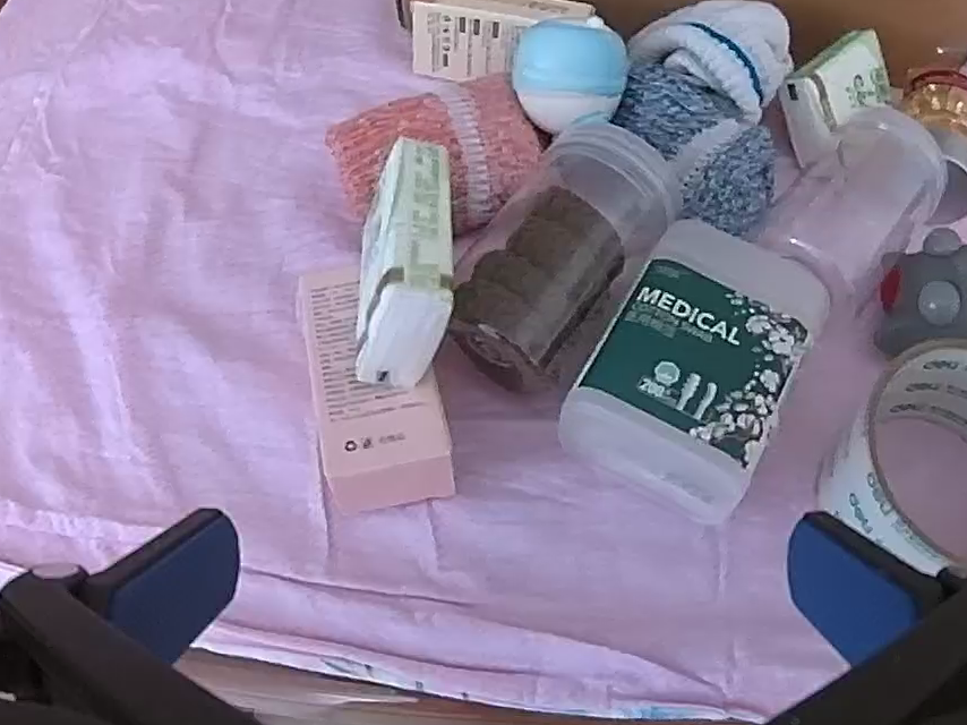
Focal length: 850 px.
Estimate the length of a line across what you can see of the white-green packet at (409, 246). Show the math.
Actual size ≈ 7.7 cm
Opposite edges: (397, 389), (418, 141)
Size in pixels = √((418 - 397)² + (389 - 141)²) = 249 px
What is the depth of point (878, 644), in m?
0.104
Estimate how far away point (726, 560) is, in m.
0.262
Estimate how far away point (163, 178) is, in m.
0.345
